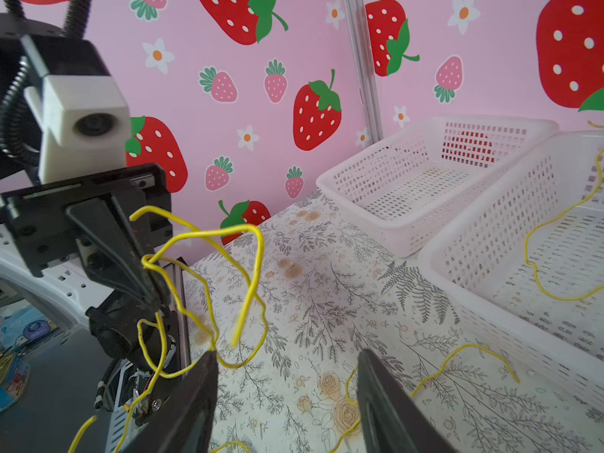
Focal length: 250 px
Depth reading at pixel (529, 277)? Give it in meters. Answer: 0.355 metres
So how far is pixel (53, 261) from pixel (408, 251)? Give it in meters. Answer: 0.440 metres
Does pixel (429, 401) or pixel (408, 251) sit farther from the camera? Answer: pixel (408, 251)
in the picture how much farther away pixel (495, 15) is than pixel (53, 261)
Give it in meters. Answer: 0.302 metres
